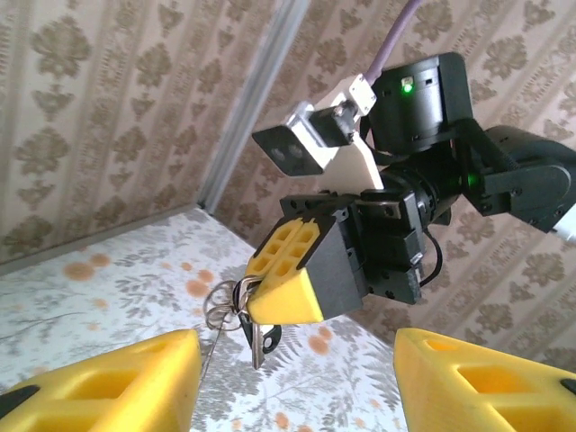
The image puts the spot at pixel (98, 227) at a depth of 625 mm.
Of the spot at pixel (212, 215) and the spot at pixel (13, 247), the shallower in depth is the spot at pixel (13, 247).
The spot at pixel (191, 243) and the spot at pixel (337, 196) differ in depth, and the closer of them is the spot at pixel (337, 196).
A straight line from the spot at pixel (362, 93) to the spot at pixel (191, 243) would be 569 mm long.
distance from the spot at pixel (98, 227) to the spot at pixel (103, 396) is roughly 632 mm
Measured from the camera, the spot at pixel (362, 93) sits behind the spot at pixel (103, 396) by 129 mm.
